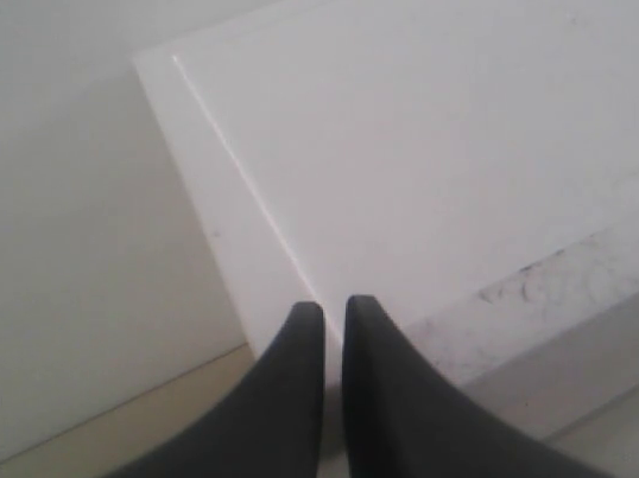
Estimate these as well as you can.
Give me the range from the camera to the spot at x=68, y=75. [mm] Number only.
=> 294
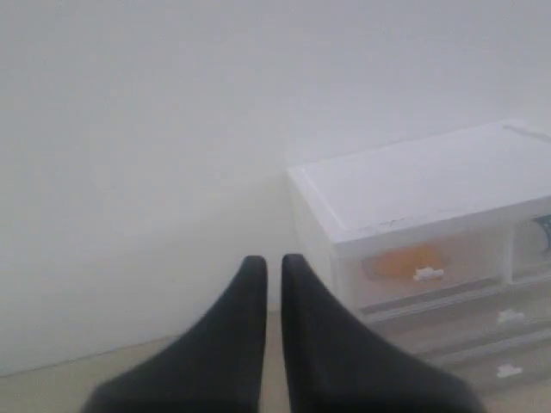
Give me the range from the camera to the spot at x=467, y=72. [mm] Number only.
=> 609
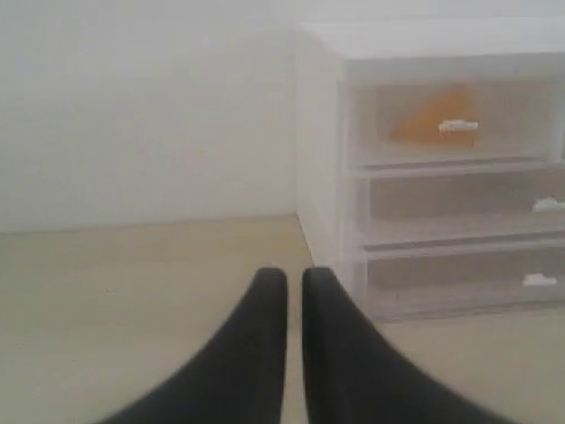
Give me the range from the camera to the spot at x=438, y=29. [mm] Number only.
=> 554
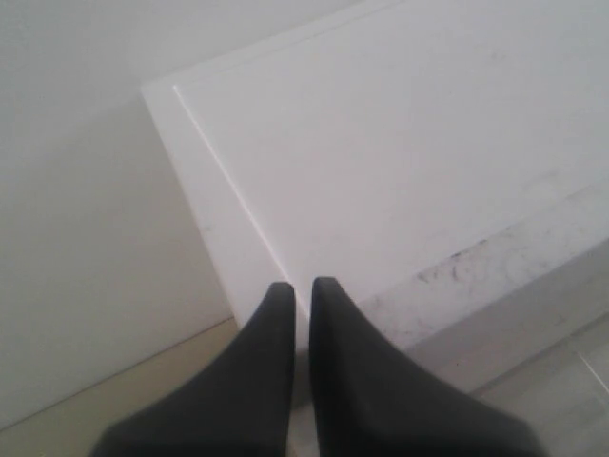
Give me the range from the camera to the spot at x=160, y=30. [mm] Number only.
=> 293
